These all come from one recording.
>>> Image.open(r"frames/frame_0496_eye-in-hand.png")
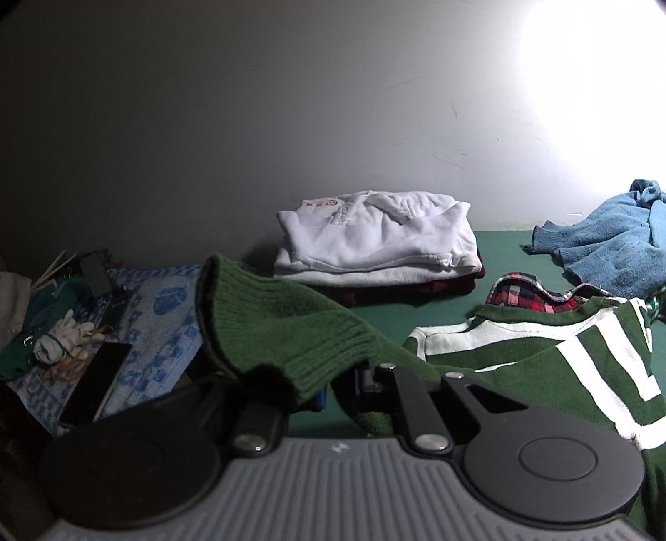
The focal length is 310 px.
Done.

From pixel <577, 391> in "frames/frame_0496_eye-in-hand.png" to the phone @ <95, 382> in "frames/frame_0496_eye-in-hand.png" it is 594 mm.
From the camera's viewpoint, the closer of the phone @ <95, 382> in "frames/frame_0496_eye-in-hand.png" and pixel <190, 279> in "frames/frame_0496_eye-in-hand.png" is the phone @ <95, 382> in "frames/frame_0496_eye-in-hand.png".
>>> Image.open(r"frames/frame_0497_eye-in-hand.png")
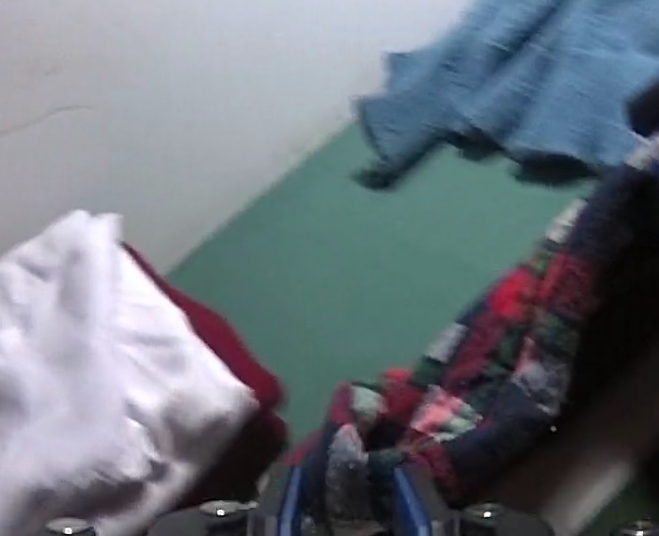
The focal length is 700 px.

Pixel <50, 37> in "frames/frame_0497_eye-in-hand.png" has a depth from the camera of 358 mm.
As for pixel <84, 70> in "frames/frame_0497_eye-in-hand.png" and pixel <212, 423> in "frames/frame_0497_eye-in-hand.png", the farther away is pixel <84, 70> in "frames/frame_0497_eye-in-hand.png".
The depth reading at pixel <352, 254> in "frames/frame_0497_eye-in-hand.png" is 354 mm.
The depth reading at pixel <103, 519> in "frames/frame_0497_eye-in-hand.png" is 229 mm.
